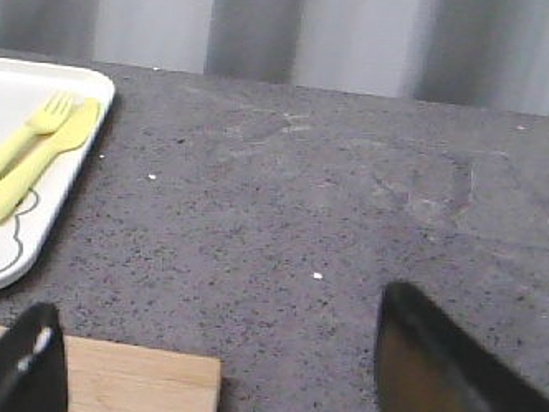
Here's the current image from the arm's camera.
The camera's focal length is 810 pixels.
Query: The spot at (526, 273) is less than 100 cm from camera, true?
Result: Yes
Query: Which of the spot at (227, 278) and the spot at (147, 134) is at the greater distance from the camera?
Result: The spot at (147, 134) is further away.
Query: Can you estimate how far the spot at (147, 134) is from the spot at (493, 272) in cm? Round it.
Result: Around 26 cm, point to point.
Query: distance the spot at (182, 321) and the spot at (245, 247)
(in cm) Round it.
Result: I get 8 cm.
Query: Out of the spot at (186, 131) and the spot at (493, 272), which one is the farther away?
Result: Looks like the spot at (186, 131).
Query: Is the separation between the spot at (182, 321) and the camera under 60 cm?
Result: Yes
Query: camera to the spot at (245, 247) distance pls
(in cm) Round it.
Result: I'd say 50 cm.
